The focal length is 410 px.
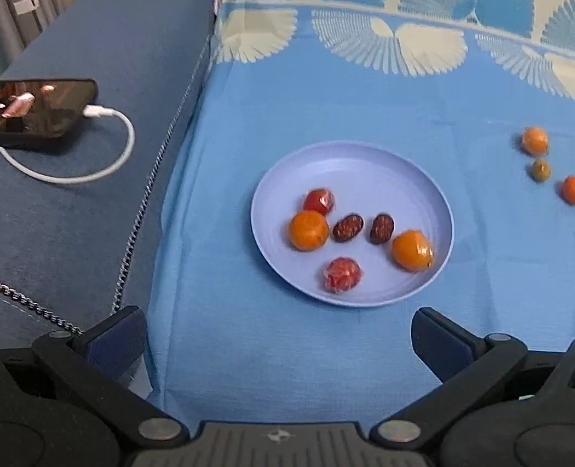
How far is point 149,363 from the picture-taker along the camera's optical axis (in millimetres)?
310

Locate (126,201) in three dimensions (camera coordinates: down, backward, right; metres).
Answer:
(-0.027, -0.335, -0.141)

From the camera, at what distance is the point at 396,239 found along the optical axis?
37.1 cm

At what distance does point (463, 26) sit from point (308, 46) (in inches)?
11.78

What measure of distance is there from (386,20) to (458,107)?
0.229m

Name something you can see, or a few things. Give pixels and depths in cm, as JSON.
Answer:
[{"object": "phone", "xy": [15, 113], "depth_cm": 26.0}, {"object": "lilac plate", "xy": [351, 169], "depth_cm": 44.3}]

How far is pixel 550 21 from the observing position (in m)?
0.588

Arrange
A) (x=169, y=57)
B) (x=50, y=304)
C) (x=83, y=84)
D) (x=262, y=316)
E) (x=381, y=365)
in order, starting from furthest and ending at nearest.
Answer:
(x=169, y=57) > (x=262, y=316) > (x=381, y=365) > (x=83, y=84) > (x=50, y=304)

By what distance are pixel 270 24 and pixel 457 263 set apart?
0.497 metres

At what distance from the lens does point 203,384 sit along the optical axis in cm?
31.5

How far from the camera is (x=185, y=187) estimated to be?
42.5 cm

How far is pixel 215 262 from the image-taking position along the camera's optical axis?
1.248ft

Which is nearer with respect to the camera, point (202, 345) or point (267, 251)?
point (202, 345)

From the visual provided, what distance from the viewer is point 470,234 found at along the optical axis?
0.401 m

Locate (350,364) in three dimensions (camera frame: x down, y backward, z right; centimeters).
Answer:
(11.0, -32.8, 5.3)

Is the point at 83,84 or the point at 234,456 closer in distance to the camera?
the point at 234,456

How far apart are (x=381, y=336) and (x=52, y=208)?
28.3 centimetres

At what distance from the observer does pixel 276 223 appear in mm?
400
